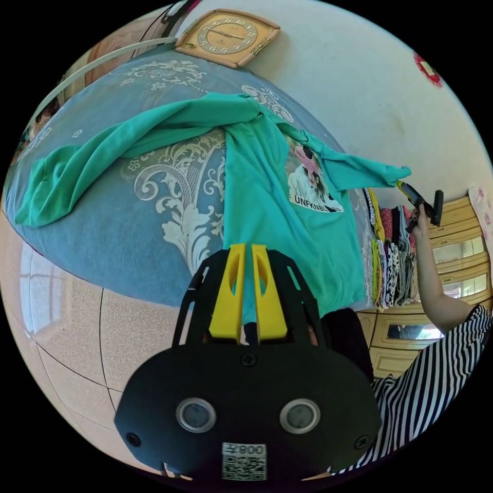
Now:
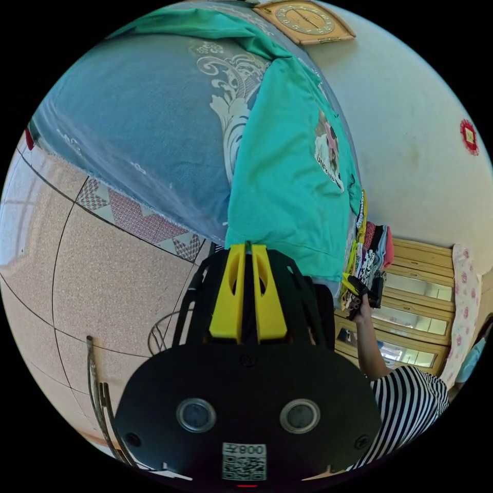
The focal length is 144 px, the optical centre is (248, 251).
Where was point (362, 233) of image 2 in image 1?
[379, 228]
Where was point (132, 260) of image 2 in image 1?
[168, 324]
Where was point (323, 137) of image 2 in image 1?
[299, 169]
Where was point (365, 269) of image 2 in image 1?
[392, 266]
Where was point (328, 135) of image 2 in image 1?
[304, 159]
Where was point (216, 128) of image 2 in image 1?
[178, 259]
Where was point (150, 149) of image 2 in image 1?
[142, 295]
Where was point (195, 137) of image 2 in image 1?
[166, 278]
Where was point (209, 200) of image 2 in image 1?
hidden
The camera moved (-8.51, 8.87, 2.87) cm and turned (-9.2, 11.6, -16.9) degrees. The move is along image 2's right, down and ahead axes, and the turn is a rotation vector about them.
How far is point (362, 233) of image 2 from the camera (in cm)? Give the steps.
In image 1: (379, 228)
Lens distortion: too large to triangulate
Depth ≈ 84.3 cm
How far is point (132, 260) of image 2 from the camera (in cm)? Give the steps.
In image 1: (168, 324)
Lens distortion: too large to triangulate
Depth ≈ 53.1 cm
